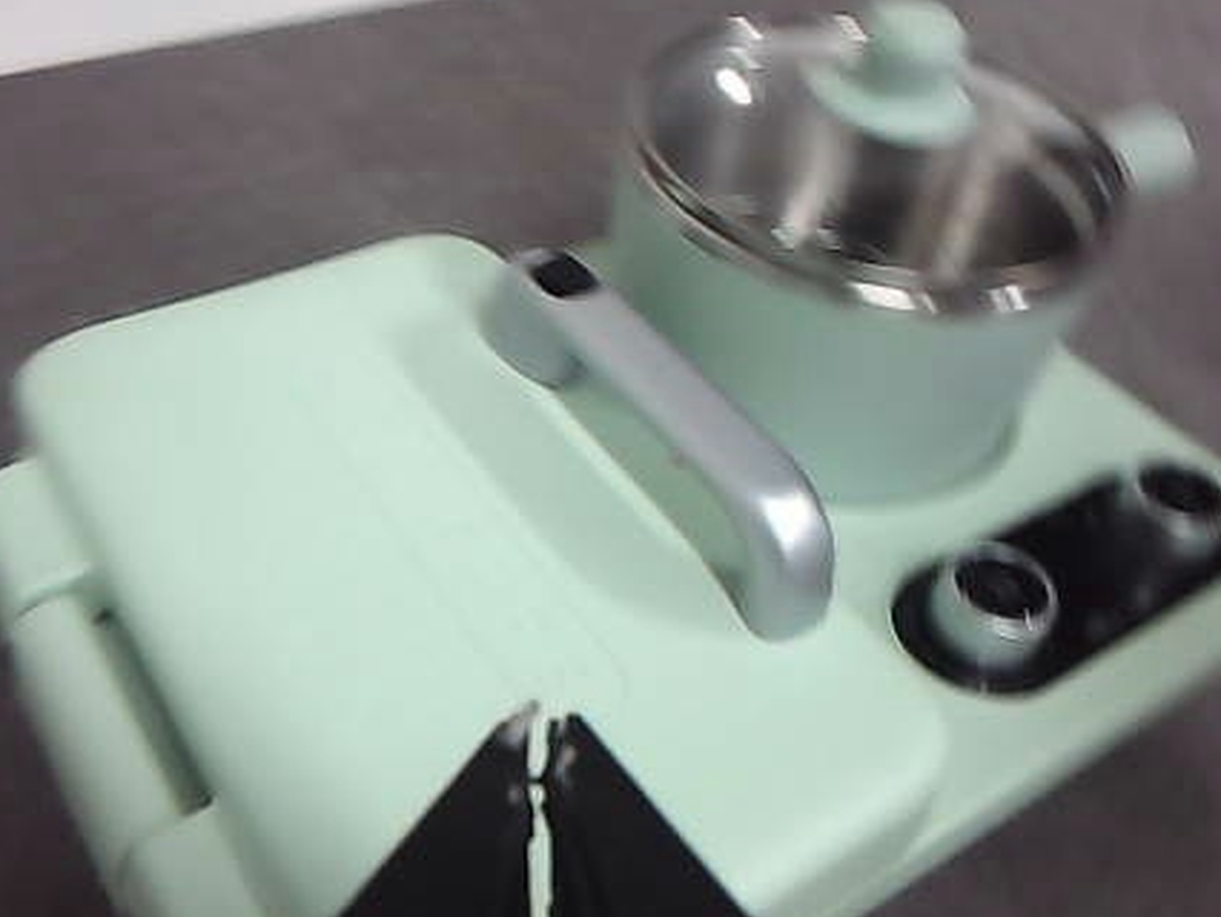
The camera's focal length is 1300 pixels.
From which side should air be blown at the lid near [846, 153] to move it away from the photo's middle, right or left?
left

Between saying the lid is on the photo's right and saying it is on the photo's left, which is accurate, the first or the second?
the first

